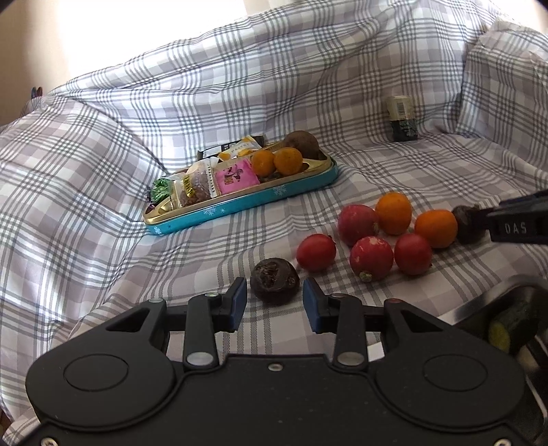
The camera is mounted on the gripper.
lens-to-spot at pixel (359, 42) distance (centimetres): 38
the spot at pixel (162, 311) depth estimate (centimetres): 9
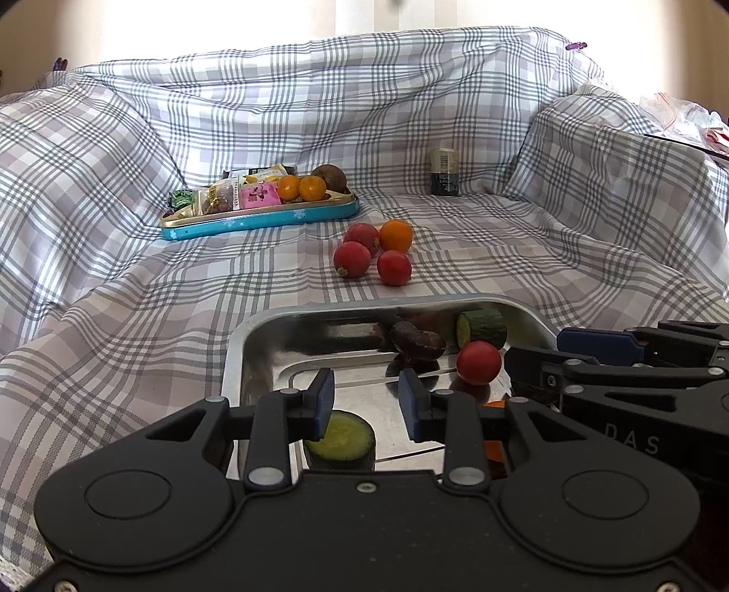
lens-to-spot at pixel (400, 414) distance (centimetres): 22
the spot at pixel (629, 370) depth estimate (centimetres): 9
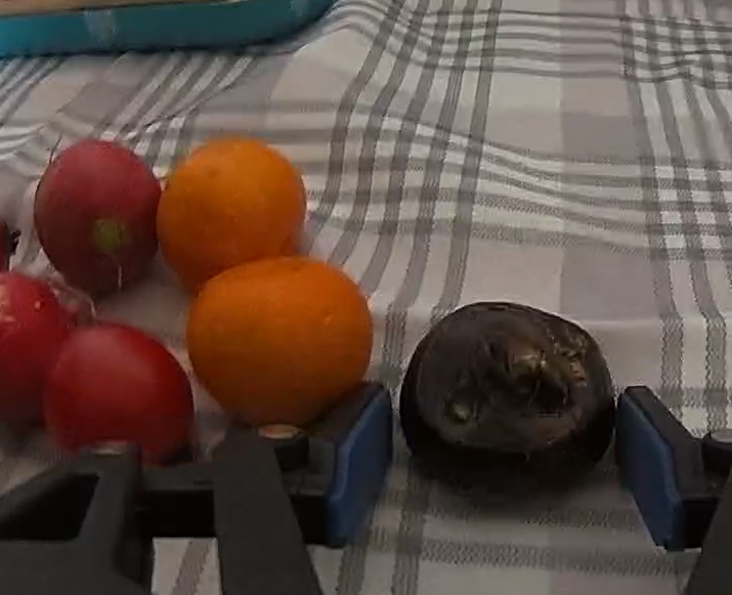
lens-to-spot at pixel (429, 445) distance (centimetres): 13
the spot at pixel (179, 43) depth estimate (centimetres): 30
